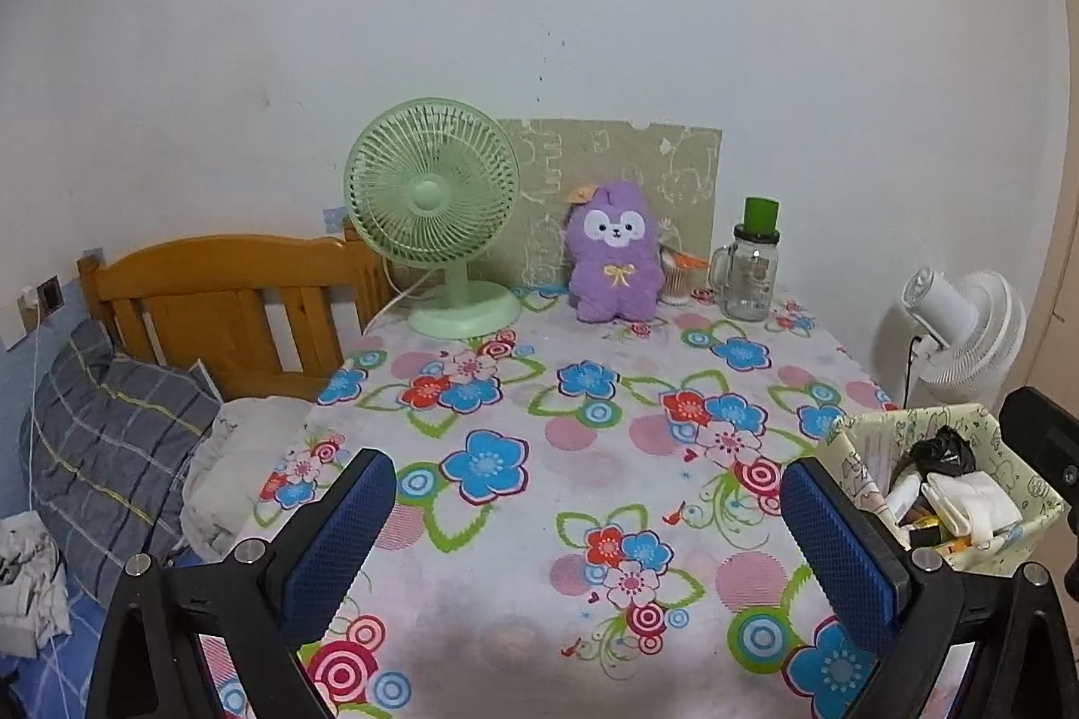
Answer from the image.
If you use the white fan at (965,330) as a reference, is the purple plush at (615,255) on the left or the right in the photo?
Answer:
left
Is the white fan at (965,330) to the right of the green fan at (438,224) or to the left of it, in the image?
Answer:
right
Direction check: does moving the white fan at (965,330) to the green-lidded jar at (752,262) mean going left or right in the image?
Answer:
left
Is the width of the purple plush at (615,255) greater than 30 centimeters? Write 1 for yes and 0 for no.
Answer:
0
